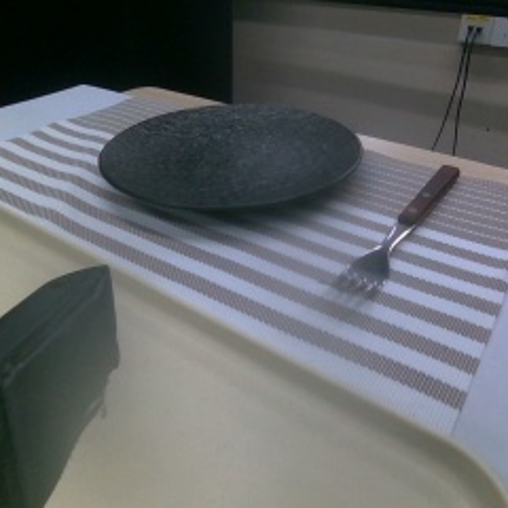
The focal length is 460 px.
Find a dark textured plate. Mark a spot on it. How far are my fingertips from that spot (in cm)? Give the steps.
Where the fingertips would meet: at (319, 280), depth ≈ 11.2 cm
Dark textured plate: at (229, 155), depth ≈ 39.0 cm
Ahead = object depth − fingertip depth = 39.0 − 11.2 = 27.8 cm
Right of the fingertips ≈ -5.4 cm
Down from the fingertips ≈ -8.9 cm
Total distance = √(ahead² + right² + down²) = √(27.8² + (-5.4)² + (-8.9)²) = 29.7 cm
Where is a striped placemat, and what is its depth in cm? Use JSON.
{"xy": [449, 307], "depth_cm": 24.4}
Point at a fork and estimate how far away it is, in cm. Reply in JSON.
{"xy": [396, 240], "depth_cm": 29.7}
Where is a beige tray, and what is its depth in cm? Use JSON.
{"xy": [185, 422], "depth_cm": 18.4}
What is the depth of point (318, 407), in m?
0.189
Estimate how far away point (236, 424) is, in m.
0.183
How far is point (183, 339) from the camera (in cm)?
22.1
